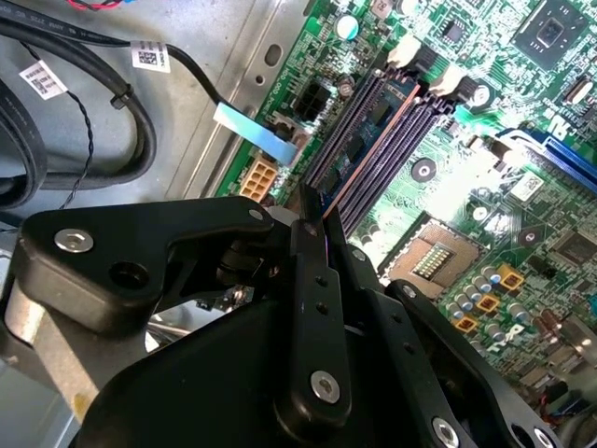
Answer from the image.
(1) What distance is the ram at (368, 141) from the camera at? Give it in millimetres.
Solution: That's 157 mm.
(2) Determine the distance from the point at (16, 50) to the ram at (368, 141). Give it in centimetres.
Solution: About 14.9 cm, straight-line.
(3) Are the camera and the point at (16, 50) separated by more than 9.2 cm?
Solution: Yes
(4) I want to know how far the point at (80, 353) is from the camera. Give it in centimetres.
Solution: Around 6.3 cm.
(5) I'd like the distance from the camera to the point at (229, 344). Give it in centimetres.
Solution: Approximately 7.1 cm.
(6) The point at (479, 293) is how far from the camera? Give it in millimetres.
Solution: Around 203 mm.
